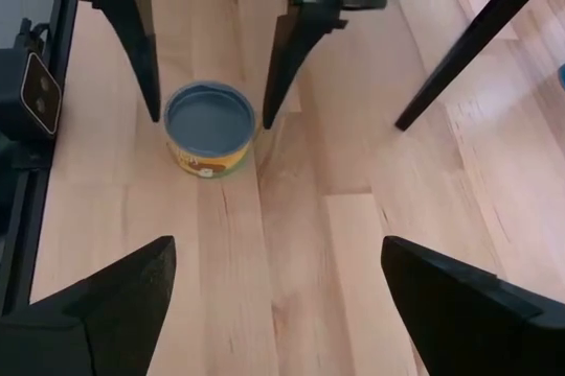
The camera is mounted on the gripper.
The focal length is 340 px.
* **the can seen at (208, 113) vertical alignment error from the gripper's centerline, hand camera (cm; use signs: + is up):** 2.2
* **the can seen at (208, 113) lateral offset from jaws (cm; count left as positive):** 4.1
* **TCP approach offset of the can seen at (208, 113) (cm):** 15.0
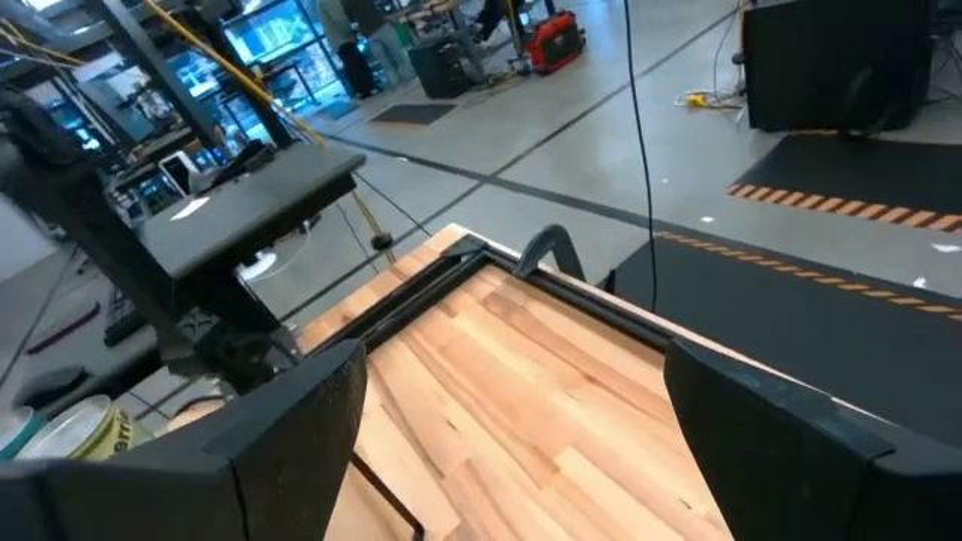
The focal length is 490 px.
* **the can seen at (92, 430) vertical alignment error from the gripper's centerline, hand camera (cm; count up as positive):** -15.8
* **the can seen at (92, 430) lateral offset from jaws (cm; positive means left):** 27.0
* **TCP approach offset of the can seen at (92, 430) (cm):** 17.2
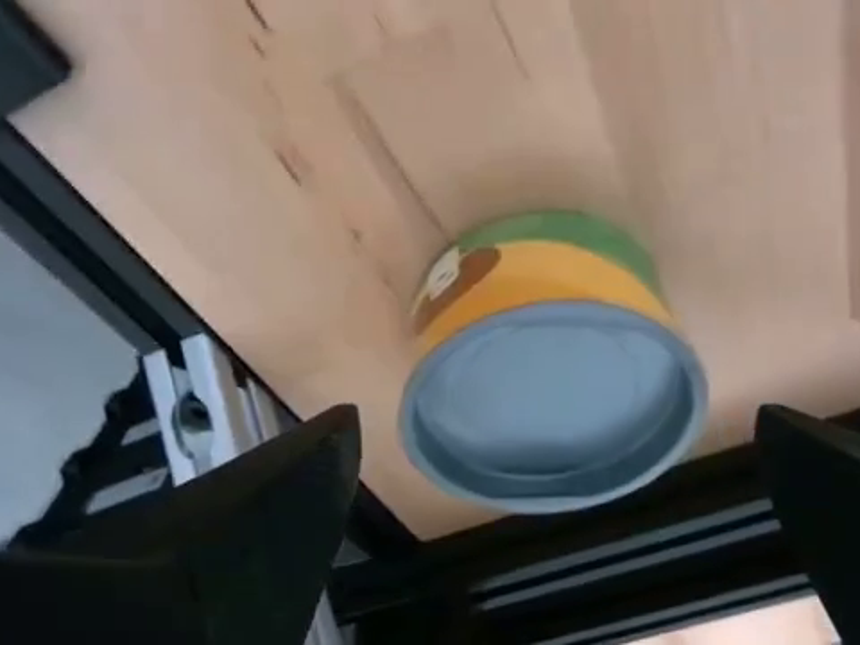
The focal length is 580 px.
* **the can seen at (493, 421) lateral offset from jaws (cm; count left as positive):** 1.4
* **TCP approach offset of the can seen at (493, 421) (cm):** 2.4
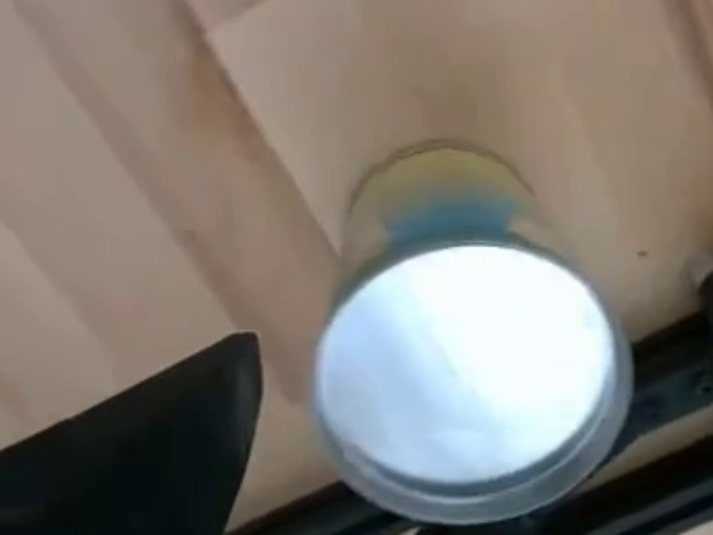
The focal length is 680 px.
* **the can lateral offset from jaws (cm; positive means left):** 0.3
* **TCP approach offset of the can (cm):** 2.2
